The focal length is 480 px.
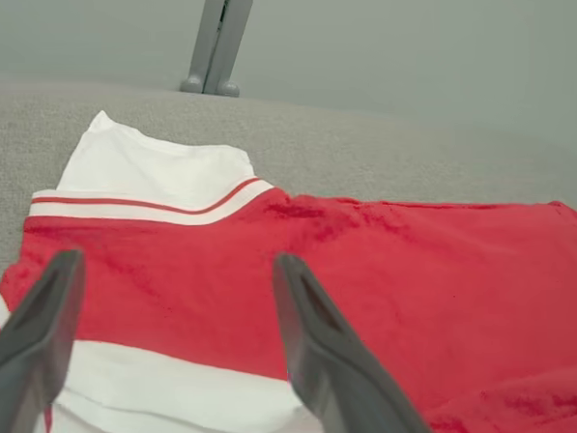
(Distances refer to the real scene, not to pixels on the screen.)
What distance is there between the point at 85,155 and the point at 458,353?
250 mm

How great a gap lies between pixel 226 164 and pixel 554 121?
3.334ft

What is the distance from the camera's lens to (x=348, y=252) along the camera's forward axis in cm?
32.4

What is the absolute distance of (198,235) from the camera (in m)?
0.275

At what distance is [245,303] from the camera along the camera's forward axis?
0.256 meters

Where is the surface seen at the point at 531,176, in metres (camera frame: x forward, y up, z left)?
(0.561, 0.040, -0.241)

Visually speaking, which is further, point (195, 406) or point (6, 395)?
point (195, 406)

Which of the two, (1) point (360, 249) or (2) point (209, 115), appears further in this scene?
(2) point (209, 115)

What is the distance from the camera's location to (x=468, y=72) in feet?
3.246

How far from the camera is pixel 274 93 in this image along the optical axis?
874 mm

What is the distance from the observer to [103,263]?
0.238 metres

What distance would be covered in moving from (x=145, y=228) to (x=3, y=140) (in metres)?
0.131

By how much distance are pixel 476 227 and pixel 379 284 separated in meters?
0.122

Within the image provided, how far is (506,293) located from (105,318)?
0.846ft

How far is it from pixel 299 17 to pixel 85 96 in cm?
50.6

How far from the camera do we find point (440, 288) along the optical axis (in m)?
0.325

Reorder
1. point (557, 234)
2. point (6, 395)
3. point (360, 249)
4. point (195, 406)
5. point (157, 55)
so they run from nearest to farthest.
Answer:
point (6, 395) → point (195, 406) → point (360, 249) → point (557, 234) → point (157, 55)

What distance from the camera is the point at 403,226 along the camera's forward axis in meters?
0.360

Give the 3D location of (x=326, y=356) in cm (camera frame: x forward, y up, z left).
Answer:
(8.2, -2.3, -0.6)

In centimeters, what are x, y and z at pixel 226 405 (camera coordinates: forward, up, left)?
(19.1, -7.8, 2.4)

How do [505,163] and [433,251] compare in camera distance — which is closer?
[433,251]

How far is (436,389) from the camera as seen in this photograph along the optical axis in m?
0.263

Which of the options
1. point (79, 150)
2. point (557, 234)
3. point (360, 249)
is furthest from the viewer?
point (557, 234)
